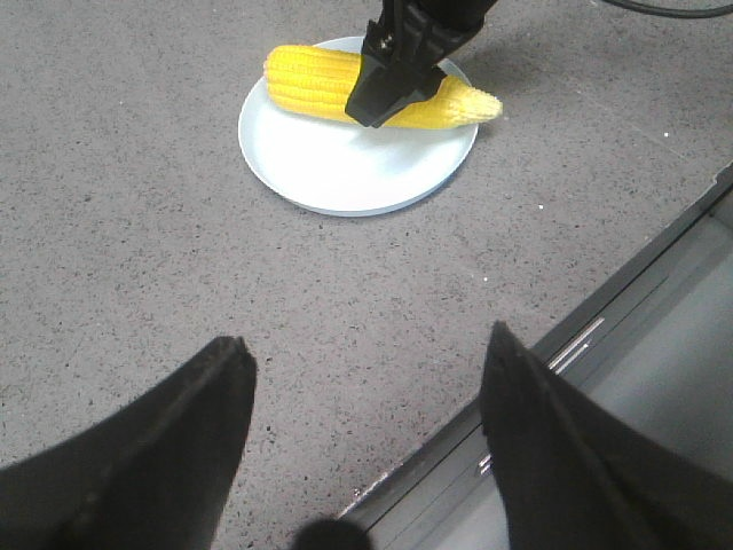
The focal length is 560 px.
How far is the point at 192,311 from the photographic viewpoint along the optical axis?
14.43 inches

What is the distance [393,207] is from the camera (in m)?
0.384

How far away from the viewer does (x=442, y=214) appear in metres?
0.394

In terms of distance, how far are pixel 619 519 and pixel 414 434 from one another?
25.4 centimetres

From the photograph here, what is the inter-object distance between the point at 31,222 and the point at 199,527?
394 millimetres

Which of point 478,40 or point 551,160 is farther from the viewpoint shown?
point 478,40

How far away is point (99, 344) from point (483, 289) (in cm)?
24.7

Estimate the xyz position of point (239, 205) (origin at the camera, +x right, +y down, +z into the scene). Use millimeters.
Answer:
(-93, -32, 411)

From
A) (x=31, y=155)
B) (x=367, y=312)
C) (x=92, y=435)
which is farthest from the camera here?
(x=31, y=155)

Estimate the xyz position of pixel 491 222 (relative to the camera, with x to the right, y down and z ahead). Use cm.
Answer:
(8.6, -1.8, 38.7)

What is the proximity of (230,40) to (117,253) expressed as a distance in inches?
9.23

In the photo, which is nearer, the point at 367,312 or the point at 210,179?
the point at 367,312

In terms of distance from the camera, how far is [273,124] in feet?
1.467

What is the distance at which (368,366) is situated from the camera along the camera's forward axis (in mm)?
338

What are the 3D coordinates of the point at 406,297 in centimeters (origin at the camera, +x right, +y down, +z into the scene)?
(2.5, 3.1, 36.1)

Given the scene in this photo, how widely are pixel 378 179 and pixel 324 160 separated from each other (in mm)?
46

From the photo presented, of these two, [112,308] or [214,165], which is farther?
[214,165]

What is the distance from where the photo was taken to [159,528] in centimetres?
8.1

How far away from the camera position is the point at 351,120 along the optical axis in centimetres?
42.9

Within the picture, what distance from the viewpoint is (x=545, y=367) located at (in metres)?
0.100

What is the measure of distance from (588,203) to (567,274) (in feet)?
0.200

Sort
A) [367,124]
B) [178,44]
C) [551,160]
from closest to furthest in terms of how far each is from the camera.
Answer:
[367,124]
[551,160]
[178,44]

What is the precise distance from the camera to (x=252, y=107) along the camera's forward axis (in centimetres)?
44.3
